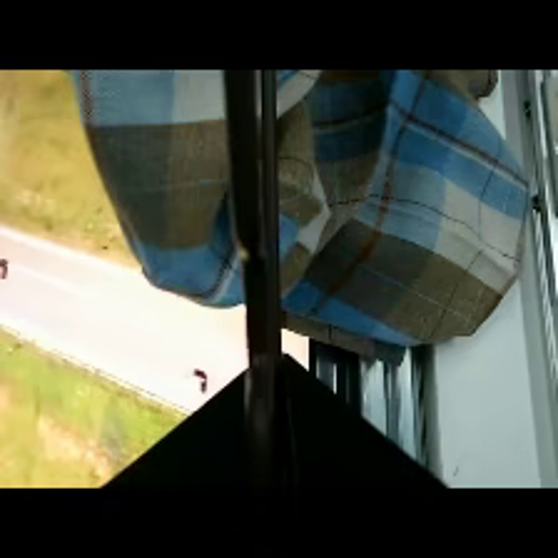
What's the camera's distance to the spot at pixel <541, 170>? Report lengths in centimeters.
38.6cm

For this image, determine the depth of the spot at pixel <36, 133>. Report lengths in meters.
0.332m

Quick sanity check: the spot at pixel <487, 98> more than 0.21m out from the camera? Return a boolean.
True

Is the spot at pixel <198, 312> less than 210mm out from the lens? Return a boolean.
False

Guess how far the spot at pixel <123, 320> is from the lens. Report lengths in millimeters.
319mm

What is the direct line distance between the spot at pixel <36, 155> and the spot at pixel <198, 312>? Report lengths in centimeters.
12.4cm

